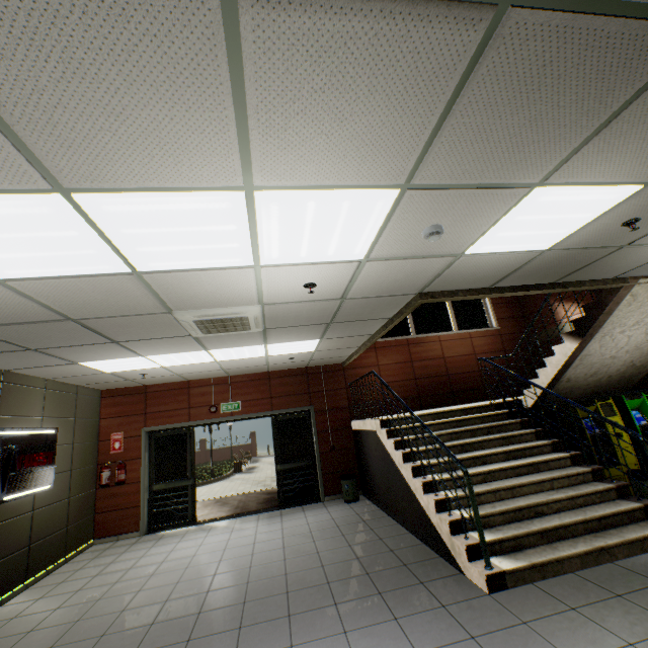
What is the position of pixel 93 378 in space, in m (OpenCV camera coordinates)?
(-4.58, 1.08, 6.44)

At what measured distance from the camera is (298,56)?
1272mm

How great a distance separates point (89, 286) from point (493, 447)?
6117mm

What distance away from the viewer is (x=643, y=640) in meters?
2.45

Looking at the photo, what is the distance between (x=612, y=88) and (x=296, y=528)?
7087mm

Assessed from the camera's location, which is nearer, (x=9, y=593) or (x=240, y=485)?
(x=9, y=593)

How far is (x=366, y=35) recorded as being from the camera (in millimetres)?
1236

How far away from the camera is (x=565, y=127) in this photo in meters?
1.81

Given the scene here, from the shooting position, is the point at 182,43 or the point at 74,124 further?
the point at 74,124

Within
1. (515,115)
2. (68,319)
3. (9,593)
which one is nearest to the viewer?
(515,115)

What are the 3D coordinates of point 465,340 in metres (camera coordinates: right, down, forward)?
(4.21, 0.50, 9.66)

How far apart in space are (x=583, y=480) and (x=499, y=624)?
9.52ft

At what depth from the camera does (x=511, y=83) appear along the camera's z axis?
1.51 meters

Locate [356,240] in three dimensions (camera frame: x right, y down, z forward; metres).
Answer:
(0.27, -0.69, 2.69)

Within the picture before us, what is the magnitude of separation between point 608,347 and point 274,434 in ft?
23.9

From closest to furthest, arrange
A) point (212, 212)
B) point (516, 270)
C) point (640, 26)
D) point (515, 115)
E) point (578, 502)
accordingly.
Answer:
1. point (640, 26)
2. point (515, 115)
3. point (212, 212)
4. point (516, 270)
5. point (578, 502)

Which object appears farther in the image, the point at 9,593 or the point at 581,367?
the point at 581,367

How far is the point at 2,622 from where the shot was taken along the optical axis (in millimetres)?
4125

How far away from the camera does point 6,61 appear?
1.16 m

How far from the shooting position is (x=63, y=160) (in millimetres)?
1580

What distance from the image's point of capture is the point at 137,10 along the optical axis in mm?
1072

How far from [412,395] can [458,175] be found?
7.62 m

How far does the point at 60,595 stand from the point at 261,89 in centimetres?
687
